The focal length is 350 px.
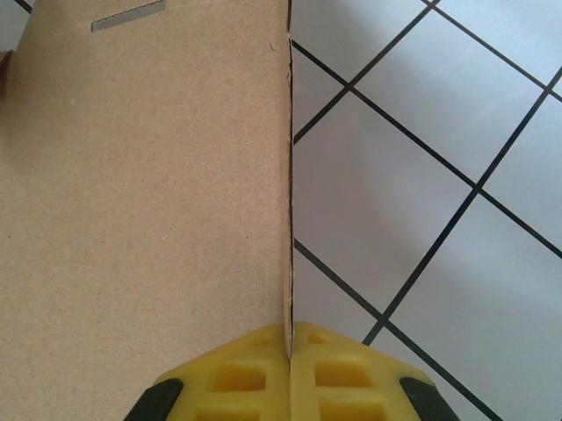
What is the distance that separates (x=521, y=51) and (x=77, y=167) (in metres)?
0.291

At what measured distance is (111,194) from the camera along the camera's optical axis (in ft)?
0.453

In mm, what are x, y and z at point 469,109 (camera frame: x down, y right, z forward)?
(-68, 123, 224)

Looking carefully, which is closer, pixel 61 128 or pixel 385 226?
pixel 61 128

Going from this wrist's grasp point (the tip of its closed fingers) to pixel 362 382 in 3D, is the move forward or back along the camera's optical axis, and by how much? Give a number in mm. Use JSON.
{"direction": "back", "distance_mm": 25}

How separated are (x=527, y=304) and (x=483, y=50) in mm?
173

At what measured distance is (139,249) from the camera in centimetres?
13.3

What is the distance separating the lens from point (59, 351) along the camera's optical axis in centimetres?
13.4

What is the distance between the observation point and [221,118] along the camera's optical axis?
132 mm

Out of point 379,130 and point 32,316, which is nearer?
point 32,316

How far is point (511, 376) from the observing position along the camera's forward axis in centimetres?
17.6

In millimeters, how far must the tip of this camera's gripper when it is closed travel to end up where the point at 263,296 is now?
26

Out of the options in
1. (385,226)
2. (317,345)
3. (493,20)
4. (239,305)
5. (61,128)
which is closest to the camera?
(317,345)

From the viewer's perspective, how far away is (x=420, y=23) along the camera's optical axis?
24.2cm

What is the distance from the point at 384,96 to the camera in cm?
22.0

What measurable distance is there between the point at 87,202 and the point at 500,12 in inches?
11.88

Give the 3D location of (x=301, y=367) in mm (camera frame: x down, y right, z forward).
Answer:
(29, 4, 67)

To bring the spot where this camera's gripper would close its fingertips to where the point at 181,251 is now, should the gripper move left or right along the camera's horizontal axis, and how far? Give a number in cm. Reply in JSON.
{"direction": "left", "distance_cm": 3.9}

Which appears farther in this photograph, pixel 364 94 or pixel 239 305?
pixel 364 94

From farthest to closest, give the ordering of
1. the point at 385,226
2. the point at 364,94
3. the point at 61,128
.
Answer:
the point at 364,94, the point at 385,226, the point at 61,128

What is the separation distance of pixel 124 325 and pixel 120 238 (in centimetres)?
3.3

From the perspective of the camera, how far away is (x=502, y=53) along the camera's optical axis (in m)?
0.241

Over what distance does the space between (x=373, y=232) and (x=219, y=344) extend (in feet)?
0.352

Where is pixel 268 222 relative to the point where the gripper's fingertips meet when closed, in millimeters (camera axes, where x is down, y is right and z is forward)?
(-32, -6, 28)

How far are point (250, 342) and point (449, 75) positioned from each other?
22.8 cm

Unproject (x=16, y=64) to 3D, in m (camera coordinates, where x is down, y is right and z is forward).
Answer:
(-0.069, -0.122, 0.158)

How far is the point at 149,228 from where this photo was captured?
133mm
